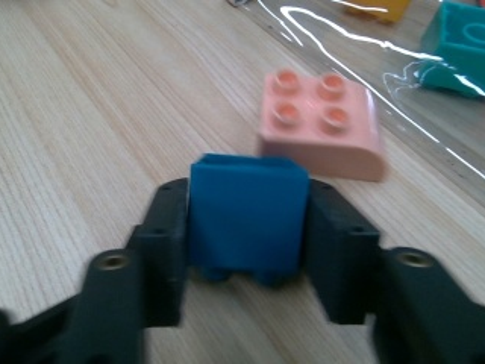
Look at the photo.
(1) How wide must the gripper open to fit around the pink four-stud brick seen at [320, 128]?
(A) 19 mm (B) 80 mm (C) 39 mm
Solution: C
(2) Could you figure out which of the blue toy brick seen at [247, 217] and the pink four-stud brick seen at [320, 128] is farther away?
(A) the blue toy brick (B) the pink four-stud brick
Solution: B
(3) Find the distance between the teal brick seen at [478, 44] and the camera.
(A) 204 mm (B) 81 mm (C) 128 mm
Solution: C
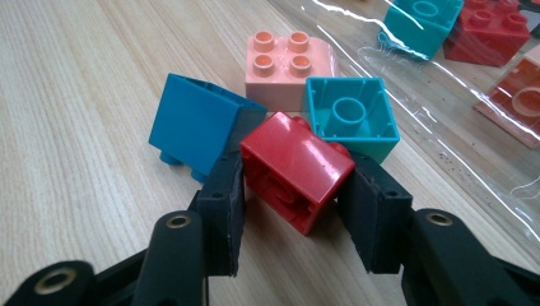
(4) Could you figure out which of the pink brick seen at [284, 60] and the red brick seen at [296, 170] is farther away?
(A) the pink brick (B) the red brick
Solution: A
(5) Find the distance between the blue brick seen at [192, 124] and the camera.
(A) 99 mm (B) 647 mm (C) 346 mm (D) 185 mm
Solution: A
